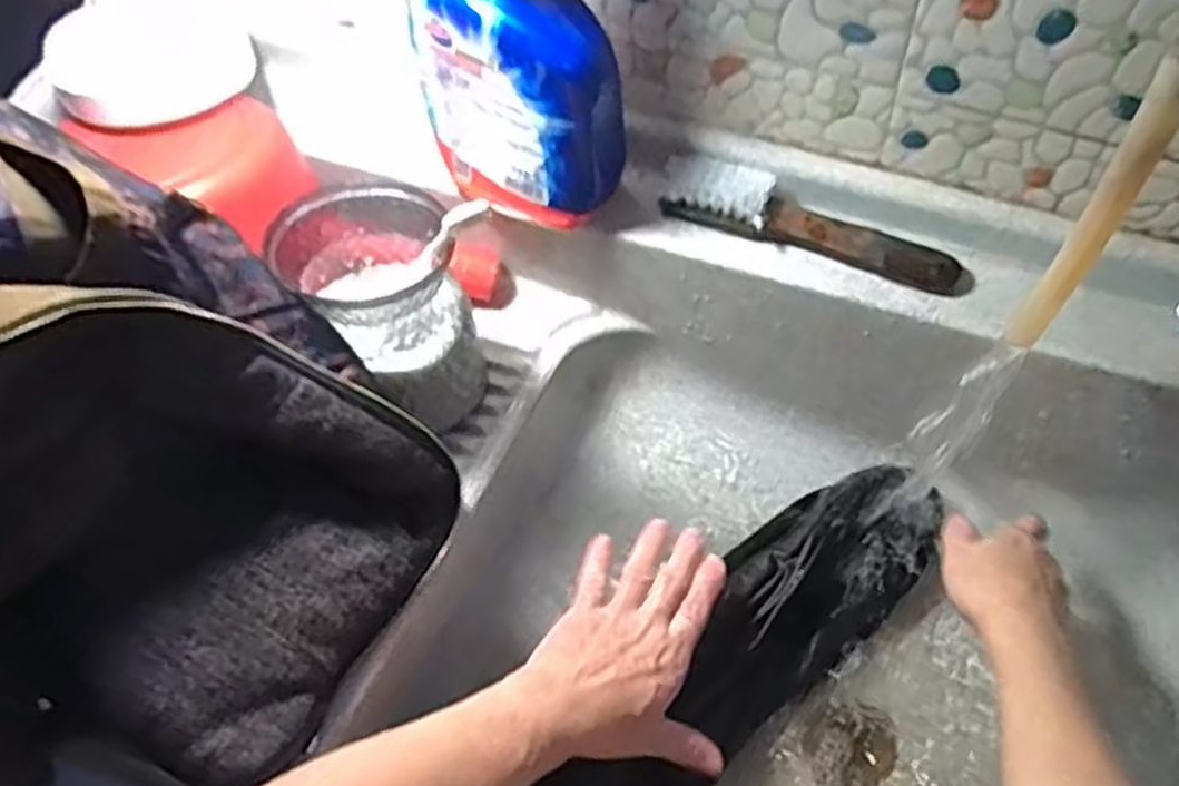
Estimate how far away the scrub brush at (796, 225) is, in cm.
57.6
